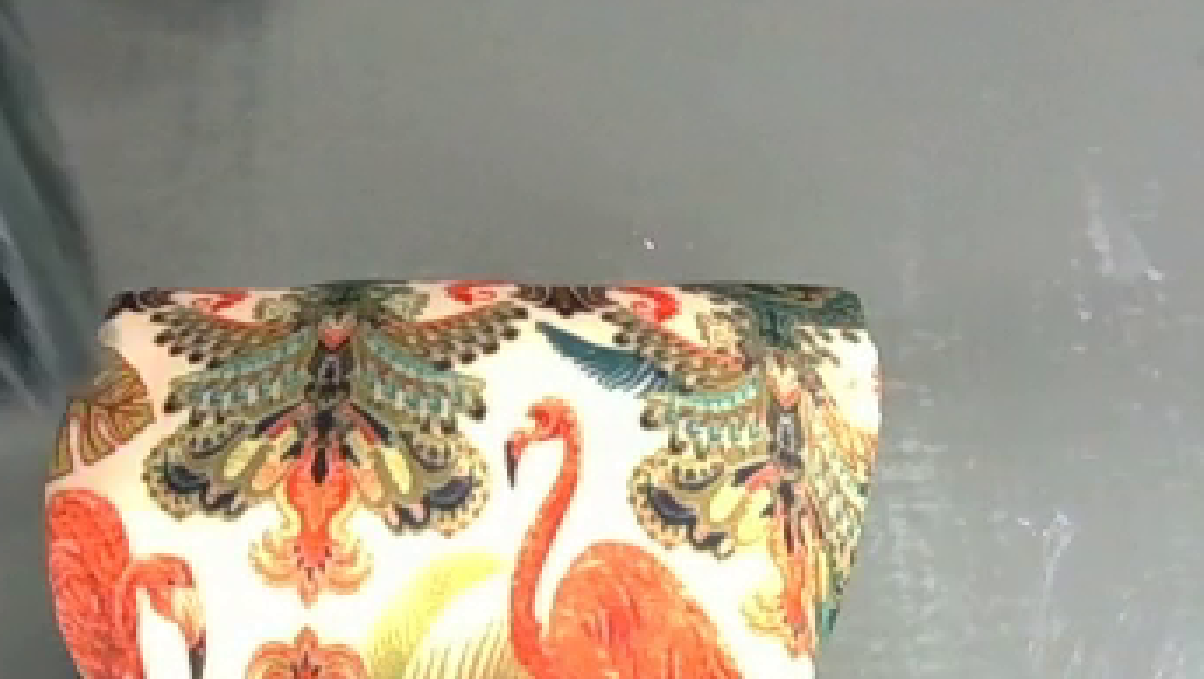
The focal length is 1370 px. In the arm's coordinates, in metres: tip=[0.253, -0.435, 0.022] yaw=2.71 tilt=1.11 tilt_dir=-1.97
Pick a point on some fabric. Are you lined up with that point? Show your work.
Fabric: pixel (446, 579)
Going straight down, the gripper lands at: (485, 633)
Error right in the image ≈ 0.002 m
Error up in the image ≈ -0.001 m
Image right, in the arm's axes = (cos(yaw), sin(yaw)) = (cos(2.71), sin(2.71)) = (-0.908, 0.418)
Image up, in the arm's axes = (-sin(yaw), cos(yaw)) = (-0.418, -0.908)
Move = error right × image right + error up × image up = 0.002 × (-0.908, 0.418) + (-0.001) × (-0.418, -0.908) = (-0.001, 0.002) m
Target = tip + move = (0.253, -0.435) + (-0.001, 0.002) = (0.252, -0.433) m
Length of the move = √((-0.001)² + 0.002²) = 0.002 m
Lined up (within 0.02 m)? 0.002 < 0.02, so yes
